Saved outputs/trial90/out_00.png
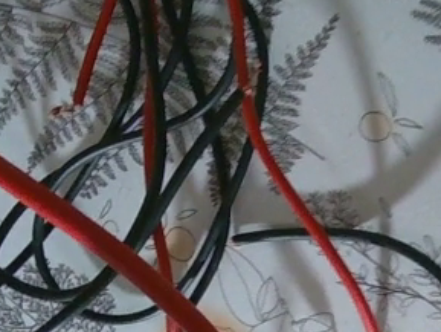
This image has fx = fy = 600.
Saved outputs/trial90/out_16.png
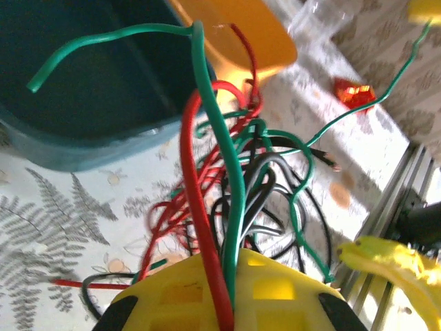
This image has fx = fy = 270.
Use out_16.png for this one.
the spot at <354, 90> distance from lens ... 0.458 m
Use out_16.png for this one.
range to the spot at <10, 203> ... 0.173 m
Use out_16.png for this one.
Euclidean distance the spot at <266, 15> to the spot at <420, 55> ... 0.420 m
